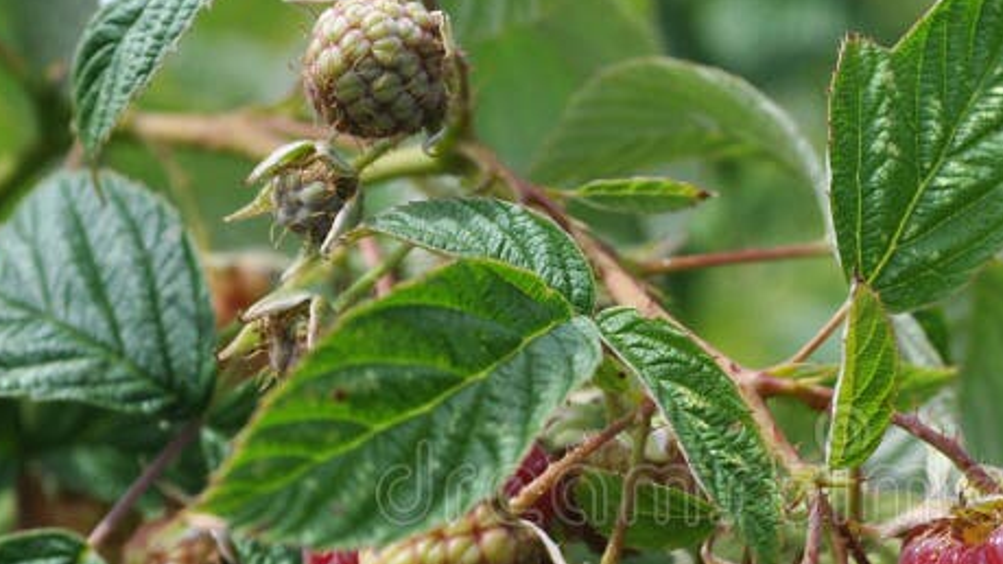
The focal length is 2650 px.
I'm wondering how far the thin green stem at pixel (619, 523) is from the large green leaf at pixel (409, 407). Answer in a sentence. As the crow flies, the large green leaf at pixel (409, 407) to the thin green stem at pixel (619, 523) is 24 millimetres.
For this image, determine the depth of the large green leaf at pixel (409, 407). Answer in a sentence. From the viewpoint of this photo, the large green leaf at pixel (409, 407) is 201 millimetres away.
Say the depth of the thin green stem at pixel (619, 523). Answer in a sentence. In this image, the depth of the thin green stem at pixel (619, 523) is roughly 218 millimetres.
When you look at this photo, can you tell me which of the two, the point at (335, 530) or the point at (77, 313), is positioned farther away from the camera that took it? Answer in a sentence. As for the point at (335, 530) and the point at (77, 313), the farther away is the point at (77, 313).
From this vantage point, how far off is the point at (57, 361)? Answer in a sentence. From the lens, the point at (57, 361) is about 247 millimetres away.
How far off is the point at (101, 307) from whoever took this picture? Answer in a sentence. Seen from the camera, the point at (101, 307) lies at a depth of 251 millimetres.
